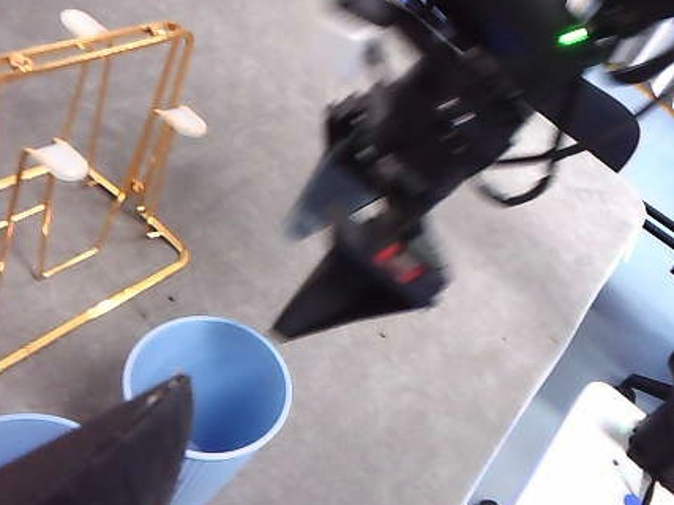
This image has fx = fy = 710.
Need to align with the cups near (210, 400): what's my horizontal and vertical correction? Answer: Jog 133 millimeters left and 161 millimeters down.
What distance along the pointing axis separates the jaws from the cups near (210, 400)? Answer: 254 millimeters.
